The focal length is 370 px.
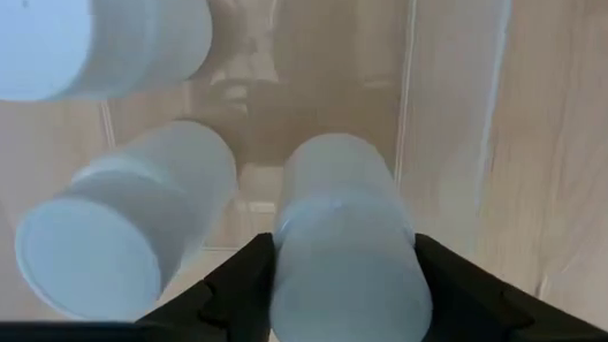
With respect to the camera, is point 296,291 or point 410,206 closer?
point 296,291

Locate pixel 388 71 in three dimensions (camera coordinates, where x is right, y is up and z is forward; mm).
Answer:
(31, 36, 138)

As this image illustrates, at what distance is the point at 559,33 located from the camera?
5.17 inches

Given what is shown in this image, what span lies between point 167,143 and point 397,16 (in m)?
0.089

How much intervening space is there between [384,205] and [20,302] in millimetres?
187

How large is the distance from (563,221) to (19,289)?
0.245 metres

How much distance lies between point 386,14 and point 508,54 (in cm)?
4.5

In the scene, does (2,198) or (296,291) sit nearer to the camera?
(296,291)

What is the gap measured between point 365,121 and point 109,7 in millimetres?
94

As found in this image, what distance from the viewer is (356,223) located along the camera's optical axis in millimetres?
84

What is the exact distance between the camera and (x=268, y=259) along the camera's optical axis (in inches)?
3.49

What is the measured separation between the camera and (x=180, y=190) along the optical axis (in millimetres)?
98

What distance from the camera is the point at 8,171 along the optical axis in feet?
0.508

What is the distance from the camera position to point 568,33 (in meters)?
0.131

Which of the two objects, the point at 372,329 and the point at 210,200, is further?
the point at 210,200

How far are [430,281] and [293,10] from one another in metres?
0.100

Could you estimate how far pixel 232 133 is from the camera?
0.147 meters

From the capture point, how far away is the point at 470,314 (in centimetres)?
6.9

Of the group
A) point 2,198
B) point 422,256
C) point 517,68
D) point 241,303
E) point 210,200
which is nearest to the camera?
point 241,303

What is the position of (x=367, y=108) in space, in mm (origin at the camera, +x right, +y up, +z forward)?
(24, 23, 142)

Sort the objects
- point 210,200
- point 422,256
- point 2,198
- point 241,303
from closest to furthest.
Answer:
point 241,303, point 422,256, point 210,200, point 2,198

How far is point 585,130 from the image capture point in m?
0.140

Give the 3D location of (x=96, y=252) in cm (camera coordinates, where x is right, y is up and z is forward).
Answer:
(-4.5, -1.7, 7.8)
